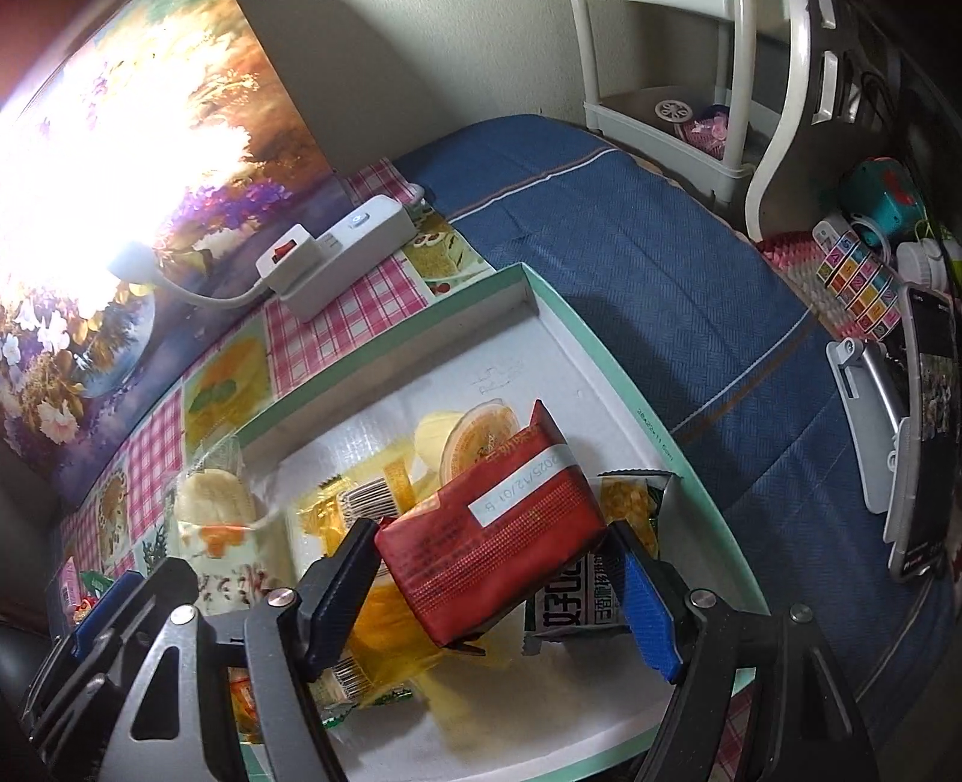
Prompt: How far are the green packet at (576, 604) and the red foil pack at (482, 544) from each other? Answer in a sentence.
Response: Taking depth into account, the green packet at (576, 604) and the red foil pack at (482, 544) are 5.5 centimeters apart.

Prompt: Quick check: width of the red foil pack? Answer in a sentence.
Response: The true width of the red foil pack is 4.0 centimeters.

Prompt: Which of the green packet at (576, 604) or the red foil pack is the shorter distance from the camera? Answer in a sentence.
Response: Comparing the green packet at (576, 604) with the red foil pack, the nearer to the camera is the red foil pack.

